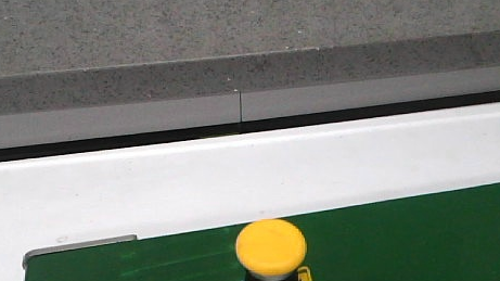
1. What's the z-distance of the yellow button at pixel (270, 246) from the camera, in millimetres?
around 287 millimetres
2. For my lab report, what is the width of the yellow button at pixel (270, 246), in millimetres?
around 38 millimetres
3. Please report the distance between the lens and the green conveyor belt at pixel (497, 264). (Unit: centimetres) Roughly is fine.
around 37 centimetres
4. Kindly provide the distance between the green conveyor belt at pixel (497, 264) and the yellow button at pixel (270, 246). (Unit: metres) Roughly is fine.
around 0.18 metres
